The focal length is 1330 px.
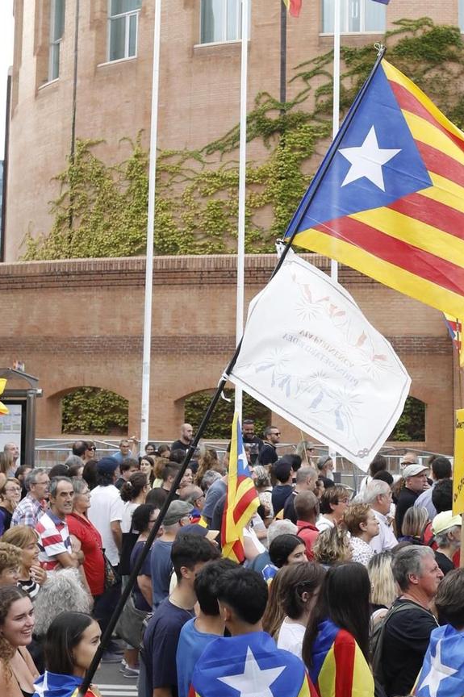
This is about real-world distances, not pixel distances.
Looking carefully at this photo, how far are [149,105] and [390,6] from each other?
6.88 meters

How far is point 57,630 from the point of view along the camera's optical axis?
5.28 m

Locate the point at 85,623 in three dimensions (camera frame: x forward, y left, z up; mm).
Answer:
(5265, 559, -1052)

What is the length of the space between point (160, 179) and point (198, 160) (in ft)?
3.98

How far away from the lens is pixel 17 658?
18.4ft

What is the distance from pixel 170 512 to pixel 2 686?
10.9ft

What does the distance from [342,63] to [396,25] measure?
5.36 feet

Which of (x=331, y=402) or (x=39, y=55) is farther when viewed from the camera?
(x=39, y=55)

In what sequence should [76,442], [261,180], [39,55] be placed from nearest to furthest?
[76,442] < [261,180] < [39,55]

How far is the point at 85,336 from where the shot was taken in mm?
31222

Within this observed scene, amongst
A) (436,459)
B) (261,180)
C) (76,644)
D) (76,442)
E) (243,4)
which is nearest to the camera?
(76,644)

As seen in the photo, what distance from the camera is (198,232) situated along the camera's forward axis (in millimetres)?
33125

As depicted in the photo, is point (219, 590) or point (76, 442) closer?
point (219, 590)

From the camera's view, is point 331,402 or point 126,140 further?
point 126,140

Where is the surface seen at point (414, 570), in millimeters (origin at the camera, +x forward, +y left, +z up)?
(6428, -875, -1059)

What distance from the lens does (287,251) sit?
18.8ft

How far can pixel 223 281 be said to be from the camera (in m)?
29.9

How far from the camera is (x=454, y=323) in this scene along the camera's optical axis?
60.1 feet

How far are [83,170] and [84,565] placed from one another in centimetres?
2525

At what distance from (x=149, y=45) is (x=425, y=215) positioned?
1070 inches

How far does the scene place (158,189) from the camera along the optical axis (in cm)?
3393

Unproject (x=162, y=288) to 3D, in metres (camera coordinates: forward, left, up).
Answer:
(30.34, 1.57, 1.38)

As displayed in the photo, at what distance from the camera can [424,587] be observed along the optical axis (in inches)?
256
